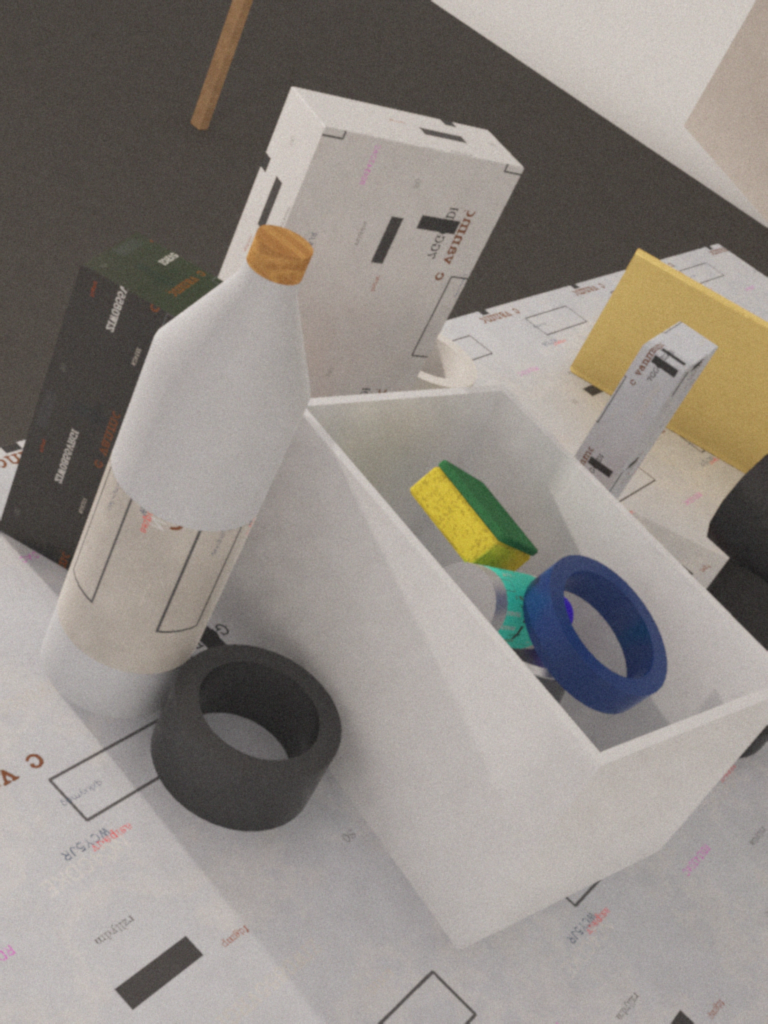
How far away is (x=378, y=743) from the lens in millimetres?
784

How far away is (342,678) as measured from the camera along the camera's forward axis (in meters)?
0.801

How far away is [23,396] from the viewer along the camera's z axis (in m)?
2.393

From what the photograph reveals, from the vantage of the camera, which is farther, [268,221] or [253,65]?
[253,65]

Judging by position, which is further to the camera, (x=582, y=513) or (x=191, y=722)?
(x=582, y=513)

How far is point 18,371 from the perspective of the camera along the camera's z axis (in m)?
2.446

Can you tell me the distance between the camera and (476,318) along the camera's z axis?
56.18 inches

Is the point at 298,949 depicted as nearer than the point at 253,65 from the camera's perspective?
Yes

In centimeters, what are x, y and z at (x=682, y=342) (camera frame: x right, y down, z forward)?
(25.2, -14.3, 109.4)

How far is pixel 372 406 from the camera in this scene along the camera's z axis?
85.3cm

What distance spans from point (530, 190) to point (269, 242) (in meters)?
3.949

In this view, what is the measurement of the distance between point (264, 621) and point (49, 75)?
3080mm

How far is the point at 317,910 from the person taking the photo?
0.734 meters

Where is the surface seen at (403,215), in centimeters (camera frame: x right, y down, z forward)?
(1.5, -22.1, 96.6)

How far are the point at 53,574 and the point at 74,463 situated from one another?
0.083 meters

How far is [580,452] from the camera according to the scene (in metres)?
1.119

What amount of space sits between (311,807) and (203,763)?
92 millimetres

